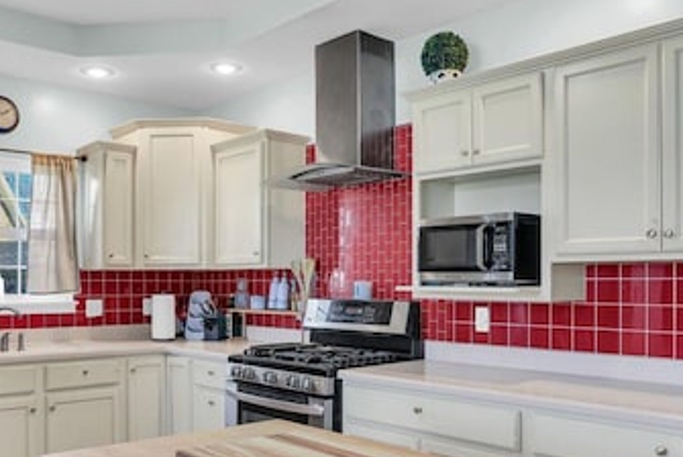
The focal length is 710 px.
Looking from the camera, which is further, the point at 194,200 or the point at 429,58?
the point at 194,200

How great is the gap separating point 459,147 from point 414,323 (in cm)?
96

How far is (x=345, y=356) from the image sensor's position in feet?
11.2

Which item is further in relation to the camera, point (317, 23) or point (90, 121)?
point (90, 121)

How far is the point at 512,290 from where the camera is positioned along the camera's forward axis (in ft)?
9.57

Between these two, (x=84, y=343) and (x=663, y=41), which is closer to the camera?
(x=663, y=41)

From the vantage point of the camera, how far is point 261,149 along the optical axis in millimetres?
4219

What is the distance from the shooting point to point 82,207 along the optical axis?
4.54 m

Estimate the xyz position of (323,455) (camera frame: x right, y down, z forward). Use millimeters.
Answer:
(-40, 495, 1502)

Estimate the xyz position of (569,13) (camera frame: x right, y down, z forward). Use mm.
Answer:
(978, -914, 3227)

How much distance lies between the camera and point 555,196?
2.85 m

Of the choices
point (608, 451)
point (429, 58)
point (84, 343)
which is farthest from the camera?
point (84, 343)

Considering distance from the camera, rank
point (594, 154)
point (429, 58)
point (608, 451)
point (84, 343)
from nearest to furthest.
point (608, 451) → point (594, 154) → point (429, 58) → point (84, 343)

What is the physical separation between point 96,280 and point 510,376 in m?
2.86

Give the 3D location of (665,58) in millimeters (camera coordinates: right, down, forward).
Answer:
(1105, -572, 2563)

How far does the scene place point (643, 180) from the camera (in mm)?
2596

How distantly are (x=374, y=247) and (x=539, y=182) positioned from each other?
1.05 meters

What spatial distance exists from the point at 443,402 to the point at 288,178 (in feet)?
5.38

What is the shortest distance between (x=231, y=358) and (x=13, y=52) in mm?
2087

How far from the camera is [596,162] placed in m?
2.73

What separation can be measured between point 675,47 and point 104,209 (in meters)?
3.20

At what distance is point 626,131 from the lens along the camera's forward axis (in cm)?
266

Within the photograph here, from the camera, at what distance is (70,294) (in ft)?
14.8
